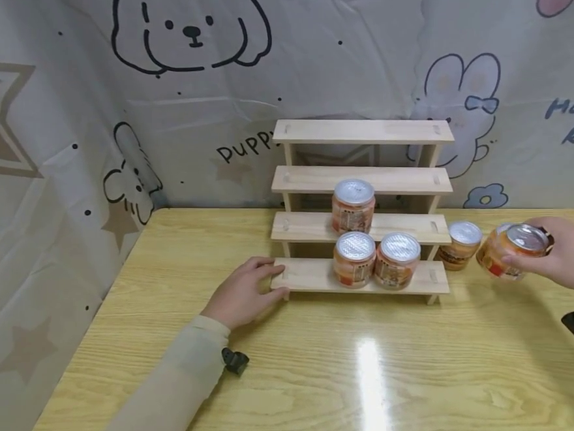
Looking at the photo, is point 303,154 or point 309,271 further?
point 303,154

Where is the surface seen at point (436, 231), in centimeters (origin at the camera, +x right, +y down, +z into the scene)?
(24.7, 3.0, 50.6)

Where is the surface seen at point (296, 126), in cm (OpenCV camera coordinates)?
(1.7, -17.2, 56.2)

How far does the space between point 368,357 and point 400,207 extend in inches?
14.42

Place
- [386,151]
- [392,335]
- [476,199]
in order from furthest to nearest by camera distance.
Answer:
[476,199]
[386,151]
[392,335]

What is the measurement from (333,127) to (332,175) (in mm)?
91

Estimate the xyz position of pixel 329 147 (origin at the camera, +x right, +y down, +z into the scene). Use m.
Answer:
(0.081, -0.145, 0.615)

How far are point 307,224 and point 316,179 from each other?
0.087 metres

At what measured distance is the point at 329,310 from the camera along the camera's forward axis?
542mm

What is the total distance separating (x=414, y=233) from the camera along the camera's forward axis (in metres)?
0.503

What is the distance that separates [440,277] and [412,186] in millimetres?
175

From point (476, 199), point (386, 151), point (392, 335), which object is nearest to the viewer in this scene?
point (392, 335)

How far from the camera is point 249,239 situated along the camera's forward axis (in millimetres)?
688

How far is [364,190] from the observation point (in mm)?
469

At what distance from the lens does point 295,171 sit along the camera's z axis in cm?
56.4

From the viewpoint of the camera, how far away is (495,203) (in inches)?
26.56

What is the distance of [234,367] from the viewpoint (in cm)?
46.0

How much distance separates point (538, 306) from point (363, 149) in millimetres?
438

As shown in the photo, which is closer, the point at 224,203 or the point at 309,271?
the point at 309,271

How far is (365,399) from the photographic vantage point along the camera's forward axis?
17.33 inches

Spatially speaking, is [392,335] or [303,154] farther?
[303,154]

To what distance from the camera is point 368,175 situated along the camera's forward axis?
1.801ft

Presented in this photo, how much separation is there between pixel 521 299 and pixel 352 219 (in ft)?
1.164
